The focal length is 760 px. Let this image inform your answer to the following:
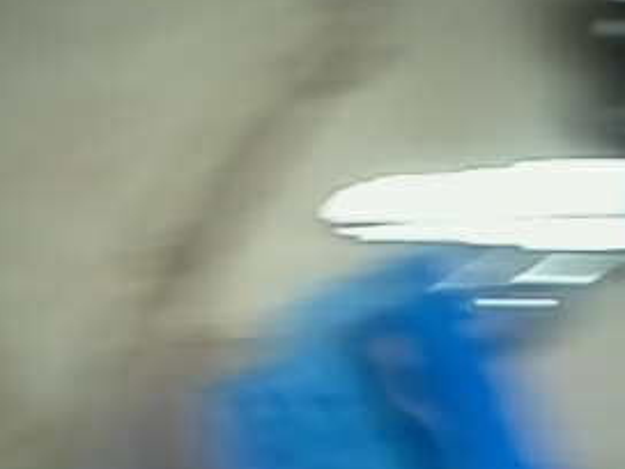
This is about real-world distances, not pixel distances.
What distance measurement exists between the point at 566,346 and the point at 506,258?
0.041ft

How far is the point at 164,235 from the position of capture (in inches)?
3.51

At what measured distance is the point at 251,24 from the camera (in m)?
0.096

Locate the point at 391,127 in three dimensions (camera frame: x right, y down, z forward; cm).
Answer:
(1.0, -1.3, 9.4)

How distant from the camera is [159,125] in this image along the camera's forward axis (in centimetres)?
9.3

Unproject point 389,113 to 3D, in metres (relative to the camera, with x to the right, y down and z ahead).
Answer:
(0.009, -0.015, 0.095)

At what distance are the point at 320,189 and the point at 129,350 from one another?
1.15 inches

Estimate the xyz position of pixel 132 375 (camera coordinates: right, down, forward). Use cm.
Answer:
(-2.0, 1.6, 8.4)

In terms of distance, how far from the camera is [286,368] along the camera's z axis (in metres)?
0.086

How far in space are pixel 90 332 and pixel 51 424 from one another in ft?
0.037

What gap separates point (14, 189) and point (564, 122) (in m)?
0.066

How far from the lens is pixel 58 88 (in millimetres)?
93

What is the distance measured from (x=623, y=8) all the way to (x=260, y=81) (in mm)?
47

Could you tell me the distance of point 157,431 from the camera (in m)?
0.083

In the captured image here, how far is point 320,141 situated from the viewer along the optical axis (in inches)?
3.68

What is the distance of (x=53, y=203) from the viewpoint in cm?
8.9

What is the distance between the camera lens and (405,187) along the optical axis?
9.2 cm

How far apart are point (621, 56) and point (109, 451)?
0.256 feet
